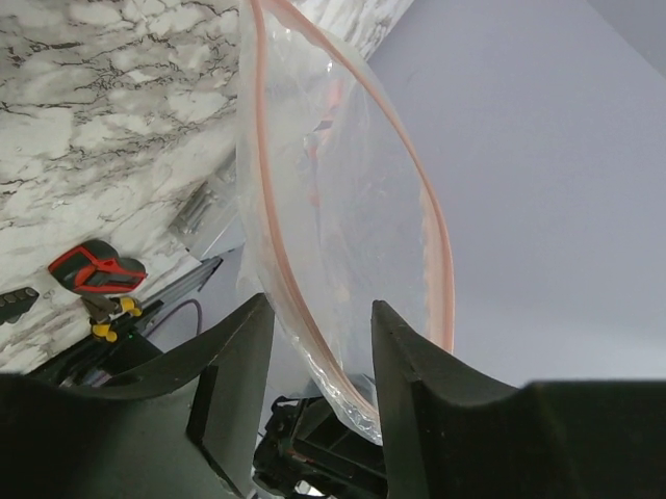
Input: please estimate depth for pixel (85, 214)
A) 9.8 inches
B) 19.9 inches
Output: A
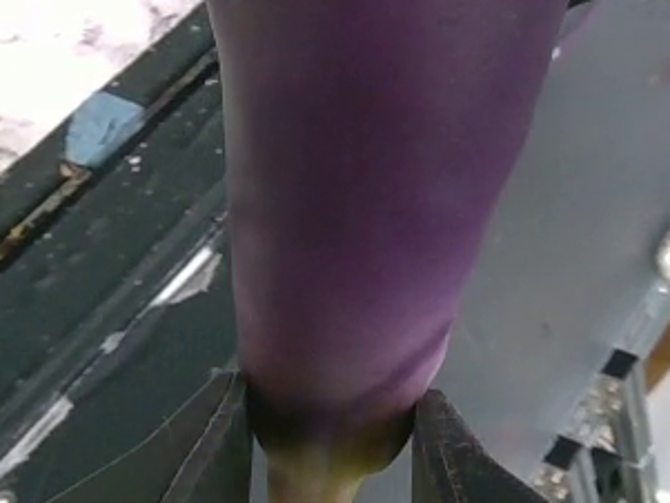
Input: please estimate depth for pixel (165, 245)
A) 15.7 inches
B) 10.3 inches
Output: A
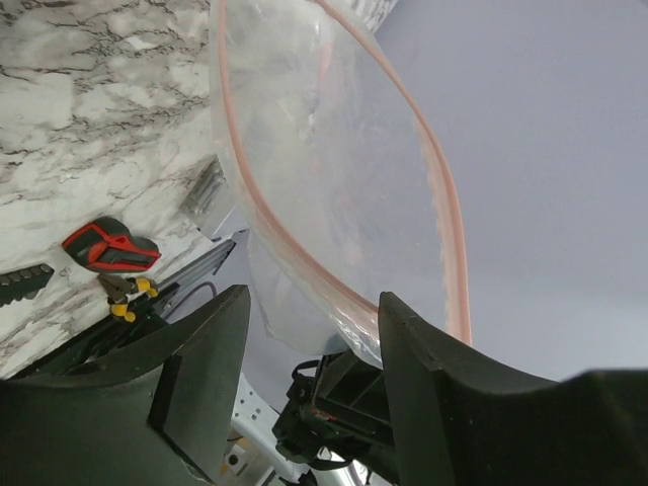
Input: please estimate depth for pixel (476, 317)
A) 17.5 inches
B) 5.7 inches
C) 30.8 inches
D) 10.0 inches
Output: C
